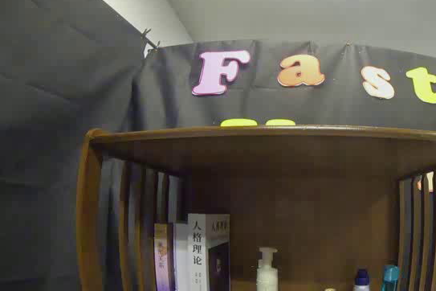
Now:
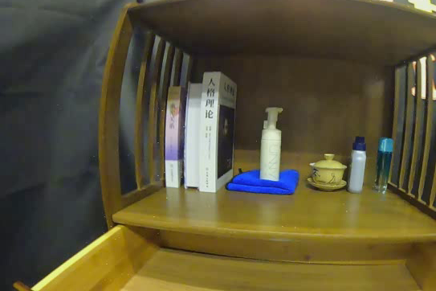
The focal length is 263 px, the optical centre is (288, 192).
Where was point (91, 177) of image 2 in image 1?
hidden
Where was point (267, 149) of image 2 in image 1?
[264, 289]
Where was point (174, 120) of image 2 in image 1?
[163, 260]
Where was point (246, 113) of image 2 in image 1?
[242, 240]
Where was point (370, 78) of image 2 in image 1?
[373, 194]
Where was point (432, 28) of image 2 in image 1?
out of view
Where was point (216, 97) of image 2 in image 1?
[203, 242]
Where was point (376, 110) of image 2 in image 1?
[380, 229]
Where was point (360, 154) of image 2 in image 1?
[363, 289]
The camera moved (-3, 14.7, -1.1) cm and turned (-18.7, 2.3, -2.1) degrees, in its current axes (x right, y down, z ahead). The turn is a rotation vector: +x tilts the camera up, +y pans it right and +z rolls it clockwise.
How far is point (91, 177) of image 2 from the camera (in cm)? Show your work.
Match in image 1: hidden, so can't triangulate
Depth by eye ≈ 75.4 cm
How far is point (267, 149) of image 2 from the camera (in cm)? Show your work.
Match in image 1: (264, 289)
Lens distortion: too large to triangulate
Depth by eye ≈ 52.8 cm
